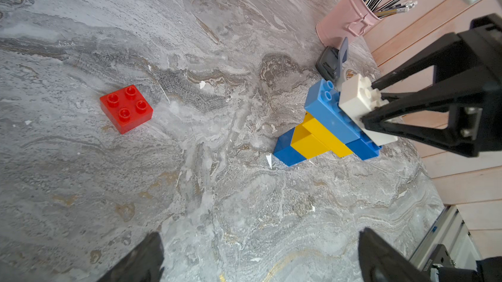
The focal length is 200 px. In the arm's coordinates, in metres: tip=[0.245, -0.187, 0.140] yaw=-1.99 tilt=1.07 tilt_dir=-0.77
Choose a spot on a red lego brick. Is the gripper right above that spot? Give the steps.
Red lego brick: at (124, 105)
Going straight down, the gripper lands at: (191, 240)
Error right in the picture: about -0.082 m
Error up in the picture: about 0.103 m
Picture right, in the arm's axes = (cos(yaw), sin(yaw)) = (cos(-1.99), sin(-1.99)) = (-0.407, -0.913)
Picture up, in the arm's axes = (-sin(yaw), cos(yaw)) = (0.913, -0.407)
Move = error right * picture right + error up * picture up = -0.082 * (-0.407, -0.913) + 0.103 * (0.913, -0.407) = (0.127, 0.033) m
Target = tip + move = (0.245, -0.187) + (0.127, 0.033) = (0.372, -0.154) m
Length of the move = sqrt(0.127^2 + 0.033^2) = 0.131 m
Lined up (within 0.02 m)? 0.131 >= 0.02, so no
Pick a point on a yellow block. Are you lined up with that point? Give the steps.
Yellow block: at (314, 126)
Going straight down, the gripper lands at: (191, 240)
Error right in the picture: about 0.090 m
Error up in the picture: about 0.098 m
Picture right, in the arm's axes = (cos(yaw), sin(yaw)) = (cos(-1.99), sin(-1.99)) = (-0.407, -0.913)
Picture up, in the arm's axes = (-sin(yaw), cos(yaw)) = (0.913, -0.407)
Move = error right * picture right + error up * picture up = 0.090 * (-0.407, -0.913) + 0.098 * (0.913, -0.407) = (0.053, -0.122) m
Target = tip + move = (0.245, -0.187) + (0.053, -0.122) = (0.298, -0.309) m
Length of the move = sqrt(0.053^2 + (-0.122)^2) = 0.133 m
Lined up (within 0.02 m)? 0.133 >= 0.02, so no
